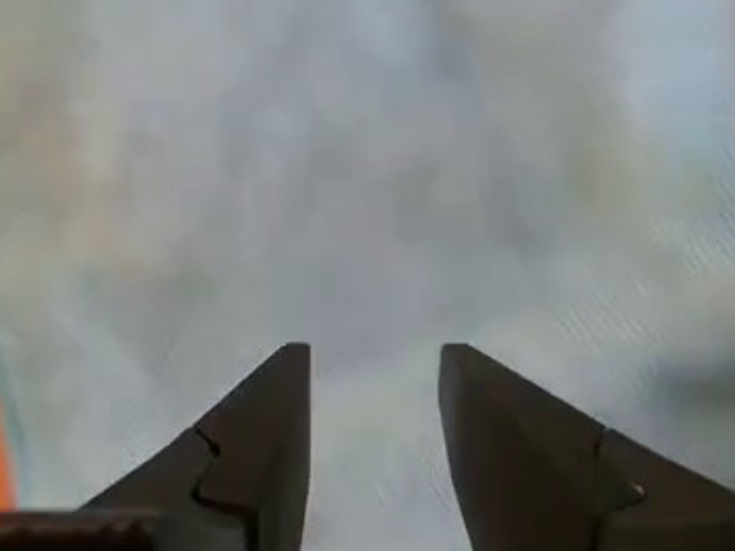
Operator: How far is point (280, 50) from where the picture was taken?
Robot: Roughly 182mm.
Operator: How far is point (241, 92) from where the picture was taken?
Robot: Roughly 182mm.
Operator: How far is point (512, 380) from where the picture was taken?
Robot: Roughly 92mm.
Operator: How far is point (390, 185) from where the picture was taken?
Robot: Roughly 181mm.
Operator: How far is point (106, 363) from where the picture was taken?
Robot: Roughly 184mm.
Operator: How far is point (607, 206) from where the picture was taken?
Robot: Roughly 180mm.
